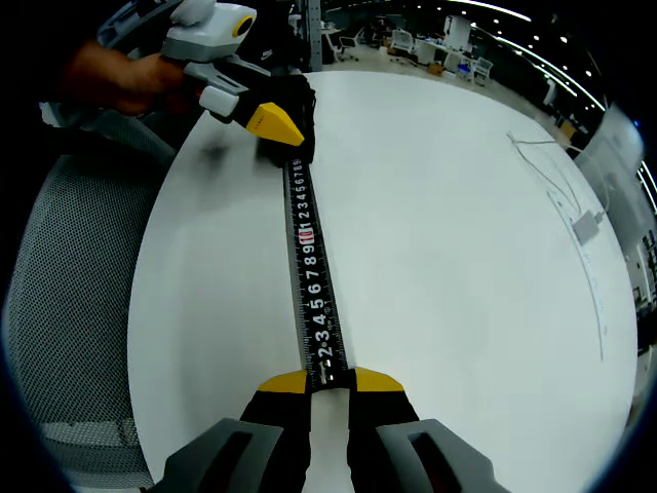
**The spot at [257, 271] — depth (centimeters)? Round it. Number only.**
15

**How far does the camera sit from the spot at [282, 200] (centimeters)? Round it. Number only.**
18

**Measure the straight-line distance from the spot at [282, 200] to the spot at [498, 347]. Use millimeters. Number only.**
214

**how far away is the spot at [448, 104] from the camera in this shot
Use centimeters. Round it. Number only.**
27

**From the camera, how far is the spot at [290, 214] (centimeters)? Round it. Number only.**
16

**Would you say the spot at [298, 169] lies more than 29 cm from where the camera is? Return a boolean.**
false

